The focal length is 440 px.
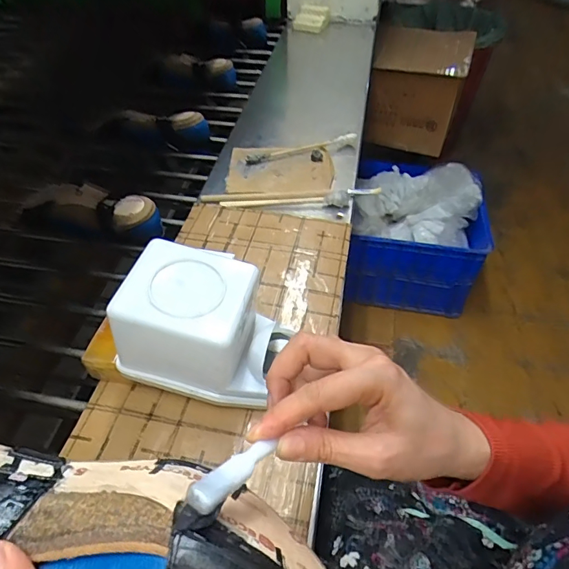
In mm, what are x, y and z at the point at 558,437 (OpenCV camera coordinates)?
(196, 110, 317)

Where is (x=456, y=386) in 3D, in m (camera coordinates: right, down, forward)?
(0.538, 0.319, 1.387)

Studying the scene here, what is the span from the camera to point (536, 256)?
1757mm

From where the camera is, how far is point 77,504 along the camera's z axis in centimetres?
20.5

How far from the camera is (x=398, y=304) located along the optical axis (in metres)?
1.534

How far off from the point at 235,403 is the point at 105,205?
397 mm

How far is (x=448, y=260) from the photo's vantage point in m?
1.339

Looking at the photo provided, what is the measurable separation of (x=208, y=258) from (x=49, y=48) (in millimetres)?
1204

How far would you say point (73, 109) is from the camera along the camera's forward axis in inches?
41.83

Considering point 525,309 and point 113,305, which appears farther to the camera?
point 525,309

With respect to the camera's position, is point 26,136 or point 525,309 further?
point 525,309

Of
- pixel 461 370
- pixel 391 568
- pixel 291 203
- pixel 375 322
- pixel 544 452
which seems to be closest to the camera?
pixel 544 452

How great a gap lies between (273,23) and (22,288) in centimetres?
91.8

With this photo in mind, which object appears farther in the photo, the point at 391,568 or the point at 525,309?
the point at 525,309

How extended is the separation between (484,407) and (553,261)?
0.751 metres

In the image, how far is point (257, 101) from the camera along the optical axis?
38.35 inches

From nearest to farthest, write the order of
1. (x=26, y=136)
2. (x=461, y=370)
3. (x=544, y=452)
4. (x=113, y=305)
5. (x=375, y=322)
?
1. (x=544, y=452)
2. (x=113, y=305)
3. (x=26, y=136)
4. (x=461, y=370)
5. (x=375, y=322)

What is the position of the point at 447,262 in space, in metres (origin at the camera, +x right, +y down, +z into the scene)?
(0.496, -0.068, 1.350)

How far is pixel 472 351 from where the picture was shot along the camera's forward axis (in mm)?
1455

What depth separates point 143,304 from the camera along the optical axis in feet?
1.192

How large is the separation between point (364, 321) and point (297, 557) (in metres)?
1.349

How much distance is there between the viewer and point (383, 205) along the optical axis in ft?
4.640

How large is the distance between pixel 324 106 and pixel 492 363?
981 mm
